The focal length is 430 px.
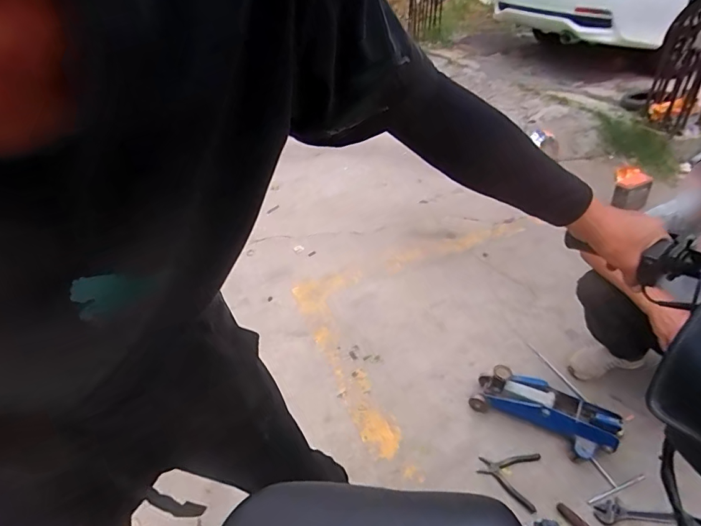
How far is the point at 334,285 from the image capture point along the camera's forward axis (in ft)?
6.284

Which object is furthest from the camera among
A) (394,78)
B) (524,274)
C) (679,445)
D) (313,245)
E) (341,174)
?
(341,174)

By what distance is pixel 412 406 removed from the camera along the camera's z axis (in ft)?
4.557

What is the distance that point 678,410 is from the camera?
49.8 centimetres

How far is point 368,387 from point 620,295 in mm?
812

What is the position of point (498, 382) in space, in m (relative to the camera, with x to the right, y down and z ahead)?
(0.450, 0.363, 1.297)

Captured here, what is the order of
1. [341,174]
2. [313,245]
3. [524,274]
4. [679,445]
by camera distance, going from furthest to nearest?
[341,174], [313,245], [524,274], [679,445]

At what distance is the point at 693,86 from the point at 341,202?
1.787 meters

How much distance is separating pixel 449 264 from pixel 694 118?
1577 mm

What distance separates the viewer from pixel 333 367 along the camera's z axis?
1528 millimetres

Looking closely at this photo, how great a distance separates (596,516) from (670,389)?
831 millimetres

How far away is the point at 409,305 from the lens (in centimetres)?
177.6

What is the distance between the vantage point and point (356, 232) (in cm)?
222.1

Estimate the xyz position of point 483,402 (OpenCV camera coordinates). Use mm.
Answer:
(416, 433, 1327)

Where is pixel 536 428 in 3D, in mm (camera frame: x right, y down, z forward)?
(567, 502, 1292)

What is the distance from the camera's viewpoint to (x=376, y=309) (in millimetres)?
1760

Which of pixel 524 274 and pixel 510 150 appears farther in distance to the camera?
pixel 524 274

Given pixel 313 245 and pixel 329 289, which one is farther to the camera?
pixel 313 245

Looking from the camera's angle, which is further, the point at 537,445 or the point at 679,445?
the point at 537,445

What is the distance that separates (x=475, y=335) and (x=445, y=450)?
0.508 meters

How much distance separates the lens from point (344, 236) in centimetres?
219.5

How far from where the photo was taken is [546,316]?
166.4 centimetres

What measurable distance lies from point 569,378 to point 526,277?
0.554m
